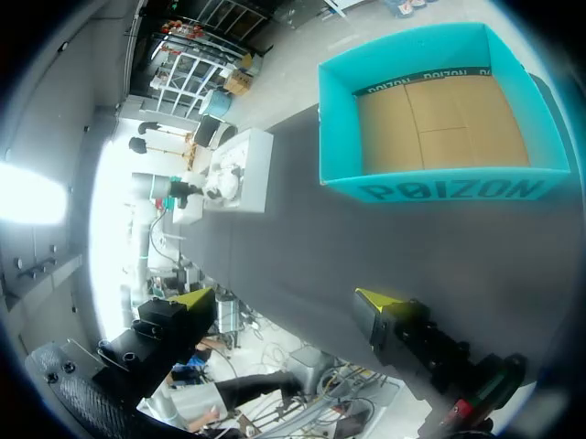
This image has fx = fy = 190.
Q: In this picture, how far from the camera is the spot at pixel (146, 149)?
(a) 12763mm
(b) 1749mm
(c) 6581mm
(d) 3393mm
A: d
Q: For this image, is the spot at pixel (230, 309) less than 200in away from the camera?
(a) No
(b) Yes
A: b
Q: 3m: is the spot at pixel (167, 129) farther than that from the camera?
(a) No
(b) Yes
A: b
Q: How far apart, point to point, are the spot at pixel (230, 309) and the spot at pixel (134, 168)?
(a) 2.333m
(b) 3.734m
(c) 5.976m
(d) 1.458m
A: b
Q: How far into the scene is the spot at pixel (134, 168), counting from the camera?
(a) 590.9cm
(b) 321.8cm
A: b
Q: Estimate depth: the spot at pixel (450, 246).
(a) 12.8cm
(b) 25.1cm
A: b
